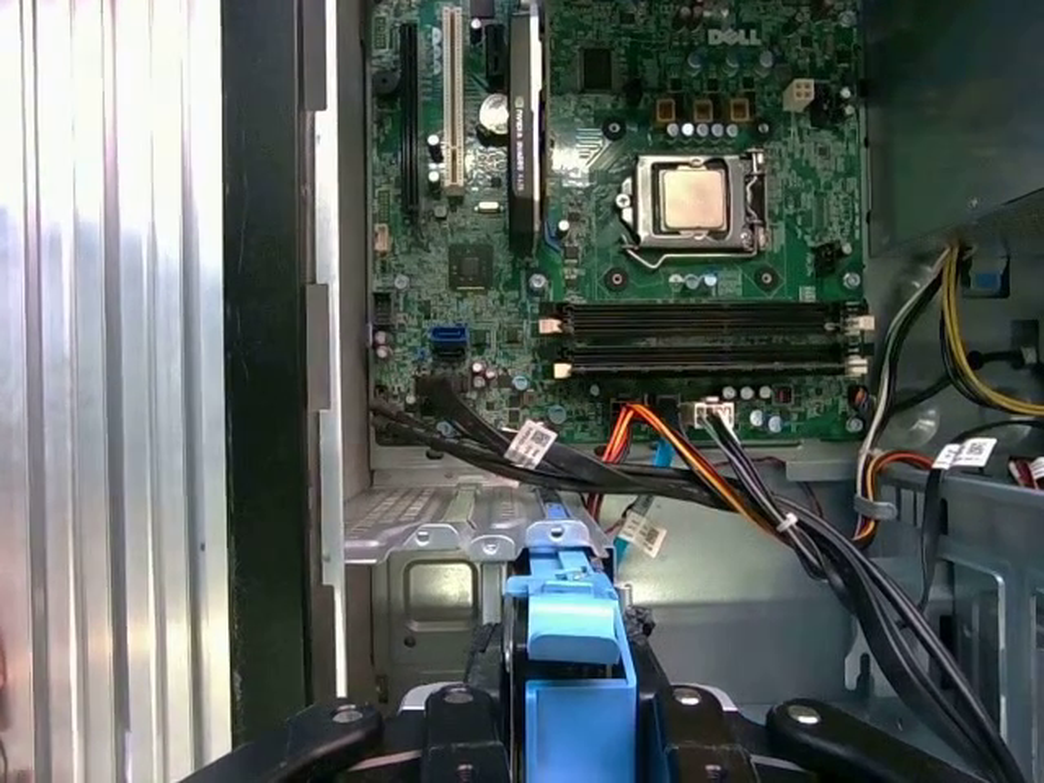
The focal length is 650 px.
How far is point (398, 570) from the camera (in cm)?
32.6
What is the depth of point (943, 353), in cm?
30.1
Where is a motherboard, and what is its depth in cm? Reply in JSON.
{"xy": [653, 181], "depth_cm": 31.5}
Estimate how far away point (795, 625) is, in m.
0.337
